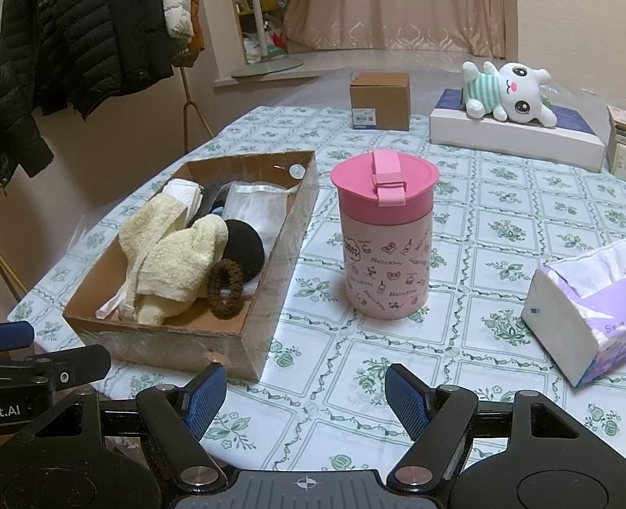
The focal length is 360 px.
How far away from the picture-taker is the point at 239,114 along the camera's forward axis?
1842 mm

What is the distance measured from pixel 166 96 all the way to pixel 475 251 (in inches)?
66.65

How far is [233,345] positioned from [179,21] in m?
1.17

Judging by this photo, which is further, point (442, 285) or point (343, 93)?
point (343, 93)

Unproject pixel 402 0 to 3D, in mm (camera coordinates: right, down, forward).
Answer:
(539, -1540, 1767)

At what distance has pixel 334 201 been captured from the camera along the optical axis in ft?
1.73

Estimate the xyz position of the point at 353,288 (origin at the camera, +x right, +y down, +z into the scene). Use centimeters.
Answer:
(3.9, 3.3, 34.9)

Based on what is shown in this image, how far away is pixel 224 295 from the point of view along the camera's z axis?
38.2cm

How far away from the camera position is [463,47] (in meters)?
1.81

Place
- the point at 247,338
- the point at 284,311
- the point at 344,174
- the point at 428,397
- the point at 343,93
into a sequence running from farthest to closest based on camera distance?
the point at 343,93 → the point at 284,311 → the point at 344,174 → the point at 247,338 → the point at 428,397

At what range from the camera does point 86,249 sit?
0.52 metres

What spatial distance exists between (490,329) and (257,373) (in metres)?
0.22

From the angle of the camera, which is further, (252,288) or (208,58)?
(208,58)

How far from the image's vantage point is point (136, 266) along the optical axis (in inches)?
13.56

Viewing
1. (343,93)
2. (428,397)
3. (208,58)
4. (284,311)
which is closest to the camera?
(428,397)

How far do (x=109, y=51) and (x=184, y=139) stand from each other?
3.232 ft

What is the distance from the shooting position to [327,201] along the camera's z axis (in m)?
0.53

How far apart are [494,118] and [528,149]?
0.09 m

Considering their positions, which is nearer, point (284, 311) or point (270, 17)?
point (284, 311)

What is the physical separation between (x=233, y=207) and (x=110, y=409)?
1.207 ft

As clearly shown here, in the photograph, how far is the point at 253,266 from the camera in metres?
0.38

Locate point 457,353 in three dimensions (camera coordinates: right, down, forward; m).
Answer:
(0.129, 0.086, 0.297)

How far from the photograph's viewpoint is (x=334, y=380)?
29.7 centimetres
